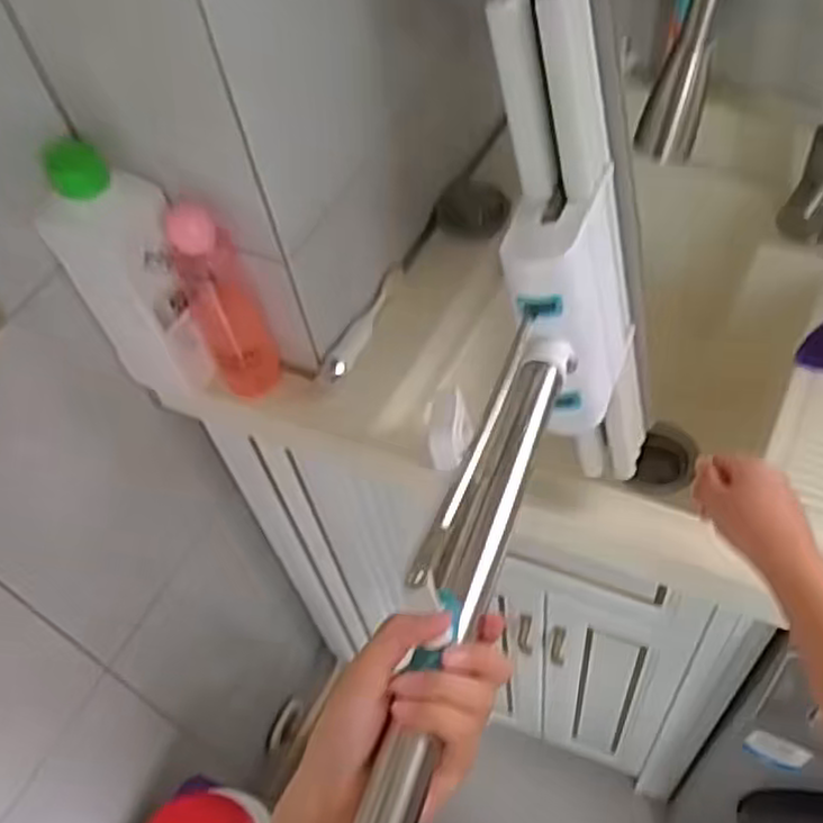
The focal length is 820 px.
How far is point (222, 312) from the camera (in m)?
0.720
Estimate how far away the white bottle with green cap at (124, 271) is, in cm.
73.1
